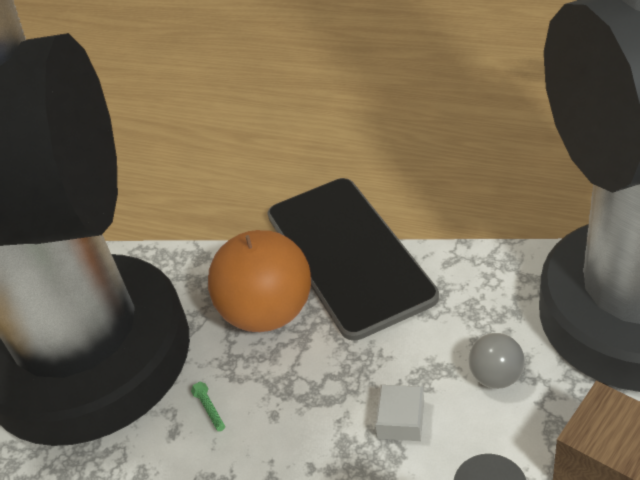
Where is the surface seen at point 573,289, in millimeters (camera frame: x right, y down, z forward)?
(158, 31, 532)

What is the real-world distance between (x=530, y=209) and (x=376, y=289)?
14.2 centimetres

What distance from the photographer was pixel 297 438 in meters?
0.52

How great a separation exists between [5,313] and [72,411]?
0.07 m

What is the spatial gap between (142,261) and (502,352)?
25.9 cm

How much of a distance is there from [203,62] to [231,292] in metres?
0.38

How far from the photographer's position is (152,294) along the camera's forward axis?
58.0cm

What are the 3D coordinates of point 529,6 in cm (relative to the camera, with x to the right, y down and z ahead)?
(20.8, -23.1, 84.5)

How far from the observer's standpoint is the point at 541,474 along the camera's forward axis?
48.5cm

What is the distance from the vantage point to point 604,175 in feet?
1.40

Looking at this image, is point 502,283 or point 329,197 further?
point 329,197

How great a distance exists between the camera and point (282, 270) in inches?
21.67

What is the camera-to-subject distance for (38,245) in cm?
46.9

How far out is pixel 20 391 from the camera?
1.756ft

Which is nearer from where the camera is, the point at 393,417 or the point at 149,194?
the point at 393,417

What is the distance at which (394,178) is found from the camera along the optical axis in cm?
68.9

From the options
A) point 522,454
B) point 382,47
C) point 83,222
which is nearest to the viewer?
point 83,222
